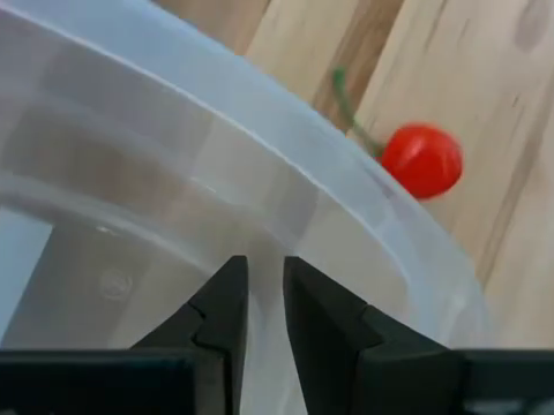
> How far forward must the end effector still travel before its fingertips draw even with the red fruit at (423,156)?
3.6 centimetres.
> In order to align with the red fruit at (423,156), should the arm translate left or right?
Right.
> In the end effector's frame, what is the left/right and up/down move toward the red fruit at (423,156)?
Right 5.6 centimetres, up 2.9 centimetres.
